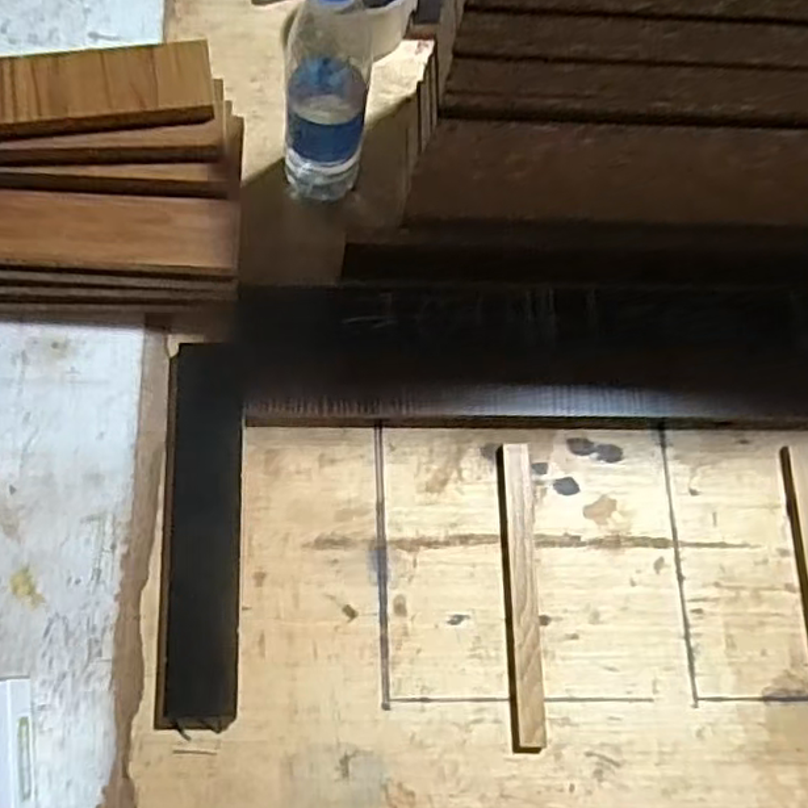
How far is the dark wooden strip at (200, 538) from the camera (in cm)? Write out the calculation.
Opposite edges: (205, 343), (197, 729)
Real span ≈ 30.1 cm
Span in the image = √((205 − 197)² + (729 − 343)²) = 386 px
Focal length ≈ 800 px
Distance = focal length × real span ÷ span in the image = 800 × 30.1 ÷ 386 = 62.4 cm
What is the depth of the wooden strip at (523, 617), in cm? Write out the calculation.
Opposite edges: (515, 443), (529, 754)
Real span ≈ 24.1 cm
Span in the image = √((529 − 515)² + (754 − 443)²) = 311 px
Distance = focal length × real span ÷ span in the image = 800 × 24.1 ÷ 311 = 62.0 cm
